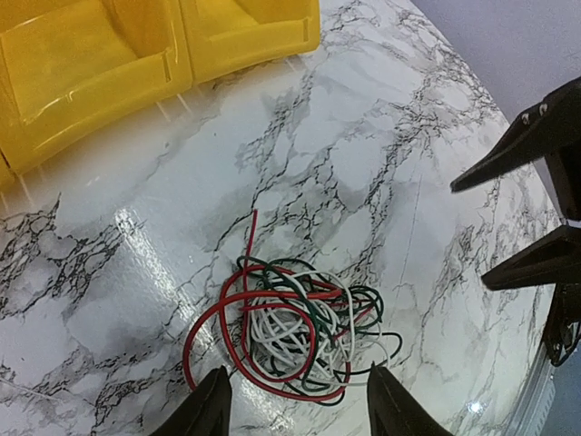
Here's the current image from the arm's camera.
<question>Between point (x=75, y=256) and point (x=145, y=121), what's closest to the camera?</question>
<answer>Point (x=75, y=256)</answer>
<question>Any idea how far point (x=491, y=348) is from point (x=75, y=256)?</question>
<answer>Around 36.4 centimetres</answer>
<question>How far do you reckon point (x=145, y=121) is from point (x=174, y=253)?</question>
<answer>Around 9.3 centimetres</answer>
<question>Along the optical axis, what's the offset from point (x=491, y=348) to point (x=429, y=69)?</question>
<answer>Around 10.0 centimetres</answer>
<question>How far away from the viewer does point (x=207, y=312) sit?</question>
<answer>Around 15.6 centimetres</answer>
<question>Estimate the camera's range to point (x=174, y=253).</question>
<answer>Around 16.8 centimetres</answer>
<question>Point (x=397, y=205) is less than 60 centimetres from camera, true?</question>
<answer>Yes</answer>
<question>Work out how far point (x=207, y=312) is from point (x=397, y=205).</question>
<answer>Around 17.4 centimetres</answer>
